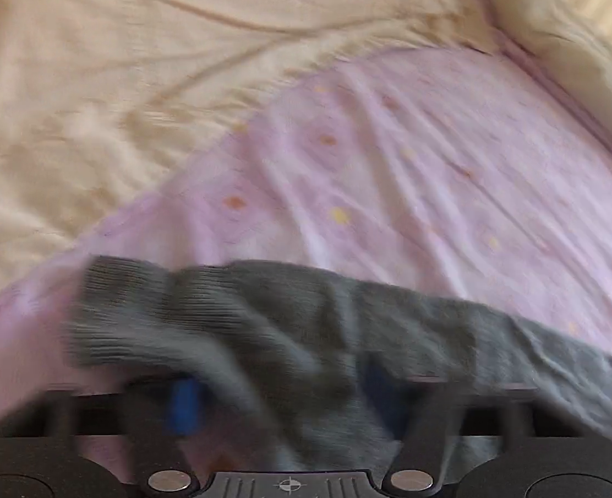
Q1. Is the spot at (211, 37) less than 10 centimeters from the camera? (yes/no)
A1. no

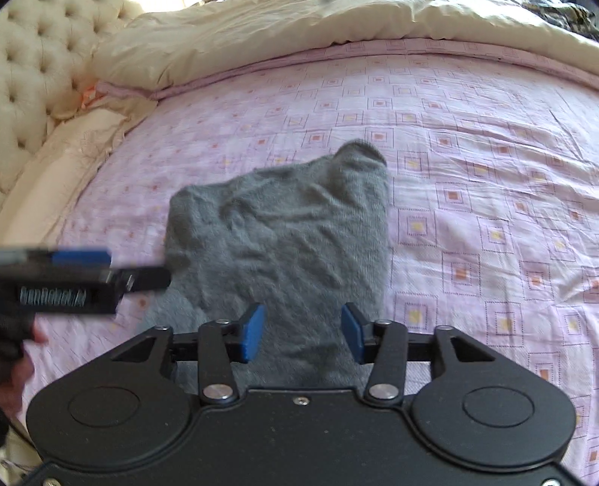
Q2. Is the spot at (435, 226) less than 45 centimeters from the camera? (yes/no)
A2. yes

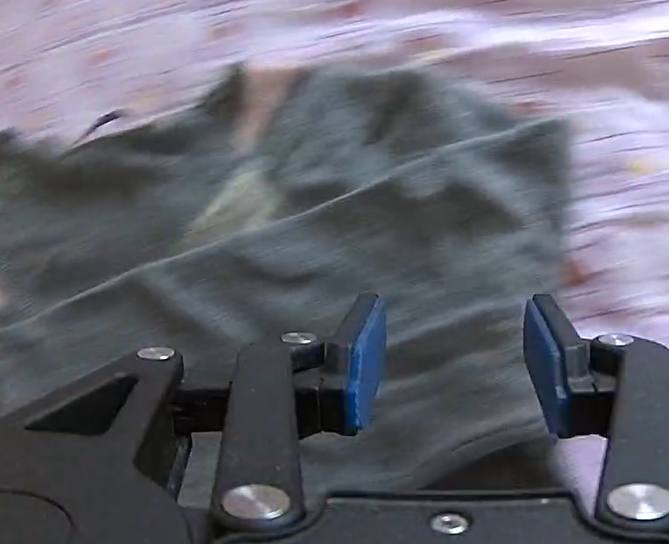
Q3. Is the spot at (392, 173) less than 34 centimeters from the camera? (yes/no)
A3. yes

